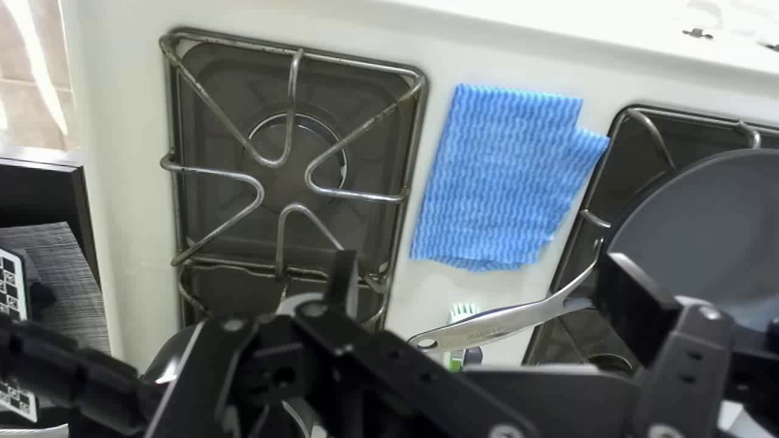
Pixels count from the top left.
Is the blue striped towel seen at (518, 157) wider than 0.2 metres in width?
A: Yes
B: No
B
In the picture, would the stovetop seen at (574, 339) be moved right or left to get to the pan seen at (694, 230)?
A: right
B: left
A
The blue striped towel seen at (518, 157) doesn't move. Which way, right or left, does the pan seen at (694, 230) need to travel in the image to reach it?
A: left
B: right
A
For moving the stovetop to the pan seen at (694, 230), state the direction in the image: up or down.
A: down
B: up
B
